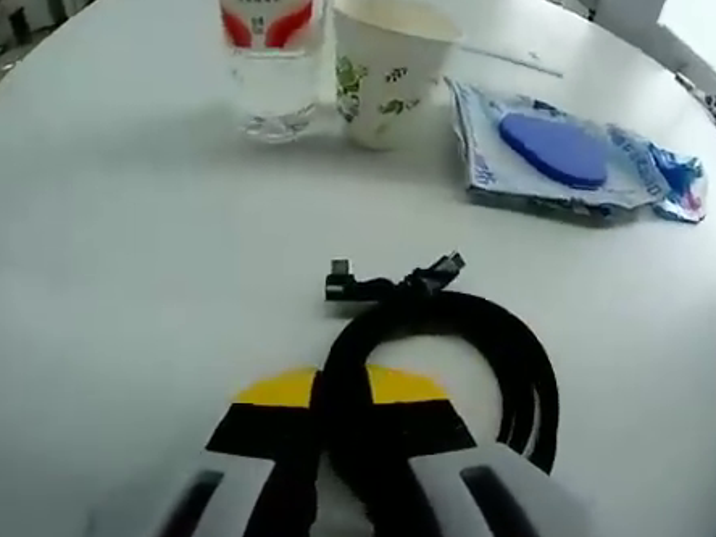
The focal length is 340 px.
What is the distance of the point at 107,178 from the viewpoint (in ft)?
0.522

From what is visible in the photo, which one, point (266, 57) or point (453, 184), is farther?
point (453, 184)

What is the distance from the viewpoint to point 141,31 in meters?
0.255

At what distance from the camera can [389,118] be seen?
173 millimetres

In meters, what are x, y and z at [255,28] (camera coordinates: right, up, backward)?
(-0.046, 0.106, -0.120)

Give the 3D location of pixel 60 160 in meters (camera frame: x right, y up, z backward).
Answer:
(-0.206, 0.066, -0.159)

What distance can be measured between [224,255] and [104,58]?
288mm

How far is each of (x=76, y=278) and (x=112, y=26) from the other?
377 mm

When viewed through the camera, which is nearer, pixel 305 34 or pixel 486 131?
pixel 305 34

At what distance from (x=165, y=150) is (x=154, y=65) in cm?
13.0

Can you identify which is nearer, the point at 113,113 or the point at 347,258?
the point at 347,258

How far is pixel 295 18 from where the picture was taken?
0.391 feet

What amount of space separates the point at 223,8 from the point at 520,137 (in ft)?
0.670

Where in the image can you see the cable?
[447,355]

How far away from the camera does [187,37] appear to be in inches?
9.80

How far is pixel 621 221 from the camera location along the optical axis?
0.207 meters

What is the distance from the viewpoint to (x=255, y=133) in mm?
187

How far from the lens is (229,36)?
4.96 inches
